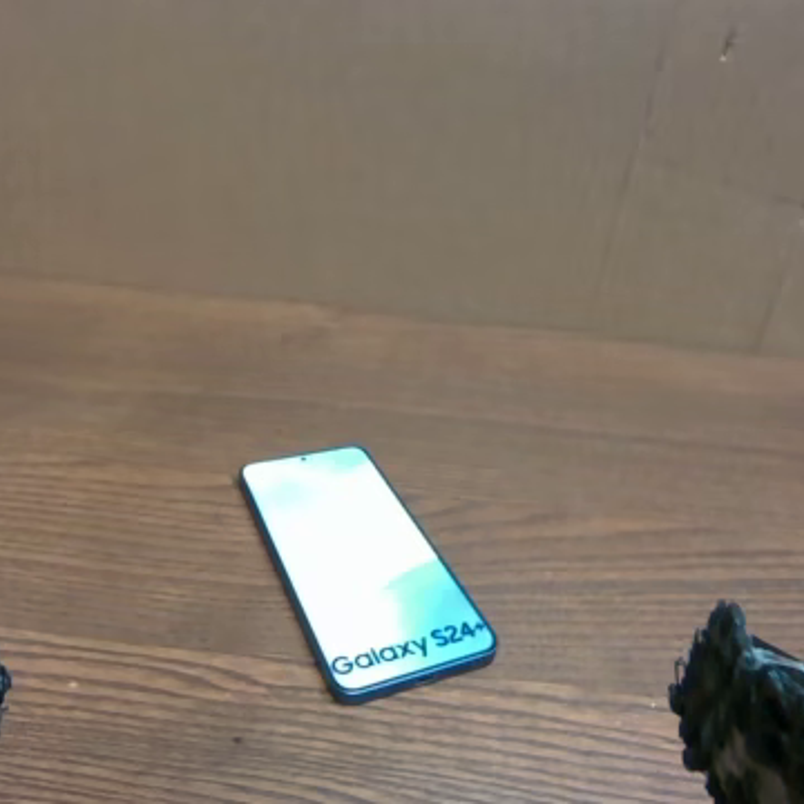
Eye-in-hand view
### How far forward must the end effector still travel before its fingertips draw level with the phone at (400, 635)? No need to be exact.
The phone at (400, 635): 6 in.

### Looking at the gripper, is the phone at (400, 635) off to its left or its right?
Right for the phone at (400, 635).

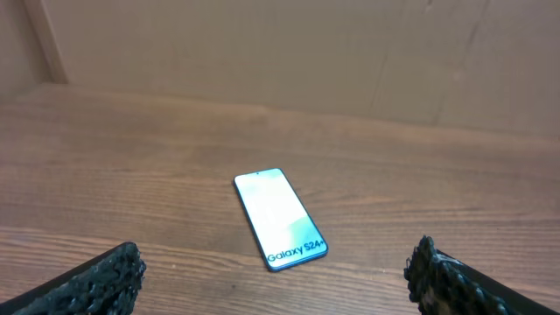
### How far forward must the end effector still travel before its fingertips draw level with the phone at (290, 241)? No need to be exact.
The phone at (290, 241): 7 in.

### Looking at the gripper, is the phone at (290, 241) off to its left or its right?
Right for the phone at (290, 241).

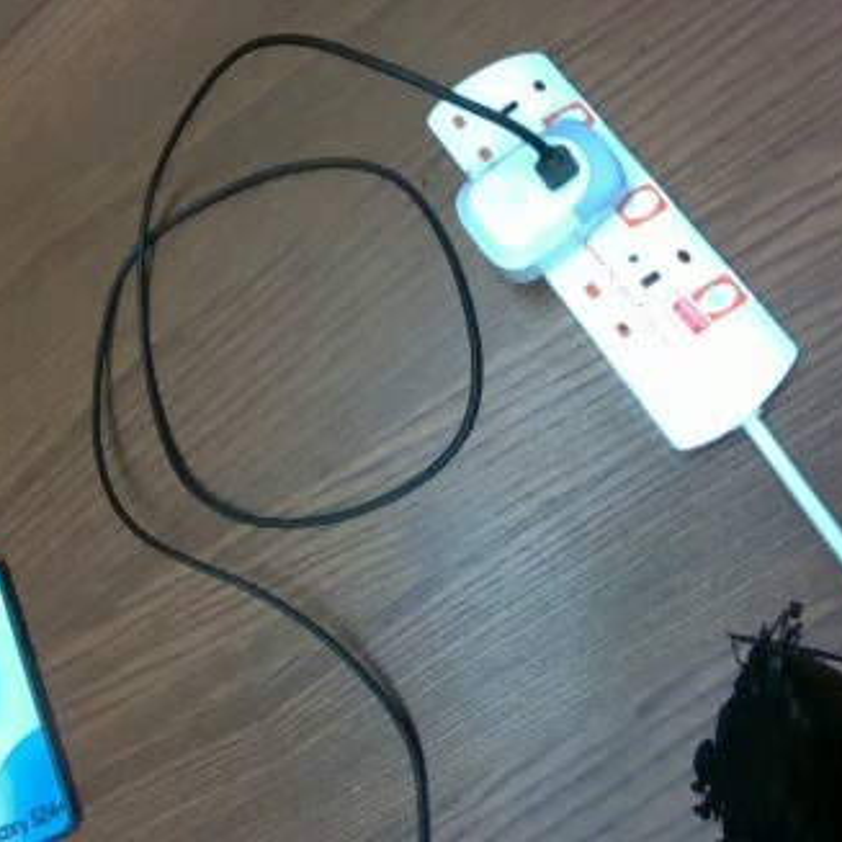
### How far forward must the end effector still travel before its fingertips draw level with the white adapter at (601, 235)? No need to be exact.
The white adapter at (601, 235): 12 in.

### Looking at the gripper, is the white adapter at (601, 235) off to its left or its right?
Right for the white adapter at (601, 235).

